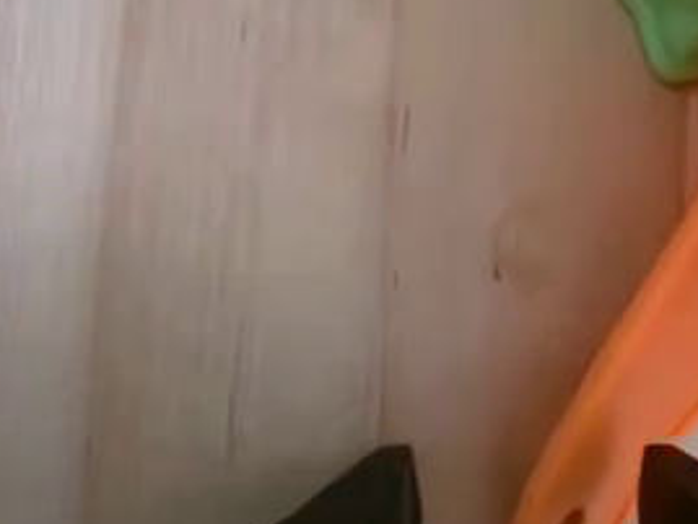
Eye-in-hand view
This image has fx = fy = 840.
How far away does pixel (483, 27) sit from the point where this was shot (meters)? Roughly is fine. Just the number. 0.11
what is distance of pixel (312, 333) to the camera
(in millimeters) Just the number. 99
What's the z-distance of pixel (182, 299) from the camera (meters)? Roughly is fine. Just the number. 0.10
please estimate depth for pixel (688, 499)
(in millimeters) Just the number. 83
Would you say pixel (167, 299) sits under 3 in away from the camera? no
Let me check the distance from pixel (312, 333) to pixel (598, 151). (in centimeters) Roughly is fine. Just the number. 5
